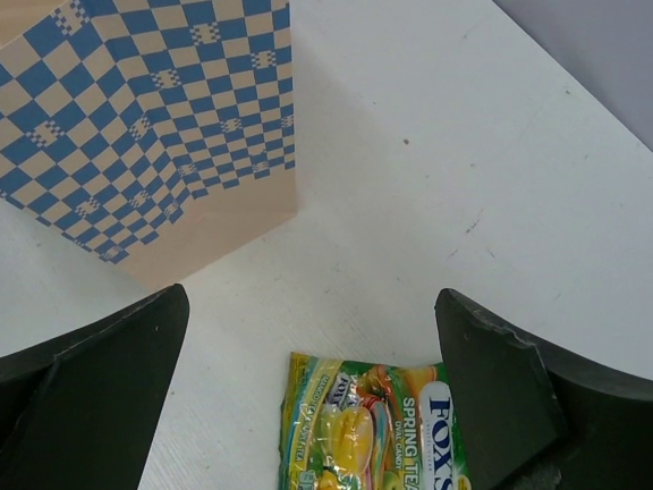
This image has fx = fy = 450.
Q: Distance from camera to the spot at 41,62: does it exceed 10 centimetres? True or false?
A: True.
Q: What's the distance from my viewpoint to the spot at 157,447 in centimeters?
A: 36.2 centimetres.
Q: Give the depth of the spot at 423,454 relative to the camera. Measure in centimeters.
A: 34.9 centimetres.
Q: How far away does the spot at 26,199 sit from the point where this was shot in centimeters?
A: 20.2 centimetres.
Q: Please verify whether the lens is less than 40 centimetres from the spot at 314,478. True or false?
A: True.
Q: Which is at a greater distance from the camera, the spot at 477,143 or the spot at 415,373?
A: The spot at 477,143.
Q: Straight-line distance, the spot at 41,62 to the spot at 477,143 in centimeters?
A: 41.3 centimetres.
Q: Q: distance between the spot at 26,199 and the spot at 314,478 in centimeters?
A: 27.8 centimetres.
